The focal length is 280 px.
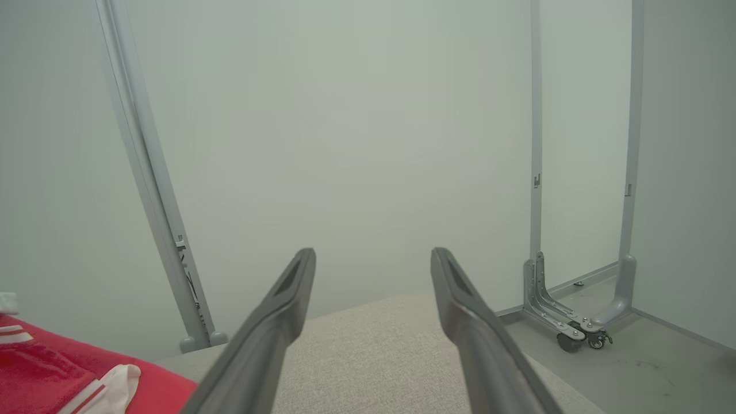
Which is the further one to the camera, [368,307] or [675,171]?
[675,171]

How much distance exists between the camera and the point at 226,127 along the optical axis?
0.643 metres

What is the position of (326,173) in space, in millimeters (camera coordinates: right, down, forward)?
(-104, -146, 725)

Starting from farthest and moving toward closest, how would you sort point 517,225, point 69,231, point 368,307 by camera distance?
1. point 517,225
2. point 69,231
3. point 368,307

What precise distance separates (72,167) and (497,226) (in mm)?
1094

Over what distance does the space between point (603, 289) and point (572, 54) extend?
798mm

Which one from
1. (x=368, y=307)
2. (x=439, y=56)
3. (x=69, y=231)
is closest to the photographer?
(x=368, y=307)

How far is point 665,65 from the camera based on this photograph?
0.607 meters

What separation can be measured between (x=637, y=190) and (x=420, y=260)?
2.004 ft

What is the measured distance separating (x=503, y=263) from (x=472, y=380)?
968 mm

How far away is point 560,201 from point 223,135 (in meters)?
1.013

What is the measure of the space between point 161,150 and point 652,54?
3.792 feet

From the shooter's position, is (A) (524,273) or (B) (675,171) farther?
(A) (524,273)

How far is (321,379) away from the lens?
1.097 ft

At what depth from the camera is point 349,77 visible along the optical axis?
2.269ft

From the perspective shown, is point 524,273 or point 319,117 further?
point 524,273

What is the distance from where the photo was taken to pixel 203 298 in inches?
27.77

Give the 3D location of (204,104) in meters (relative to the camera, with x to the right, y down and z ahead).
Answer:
(-0.362, -0.280, 0.622)

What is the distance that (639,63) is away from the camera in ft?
2.179

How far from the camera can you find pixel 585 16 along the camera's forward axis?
31.22 inches

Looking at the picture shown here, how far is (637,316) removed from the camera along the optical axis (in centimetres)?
89.6

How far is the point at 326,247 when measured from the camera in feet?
2.508

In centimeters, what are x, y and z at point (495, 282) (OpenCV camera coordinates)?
(42.8, 17.4, 94.4)
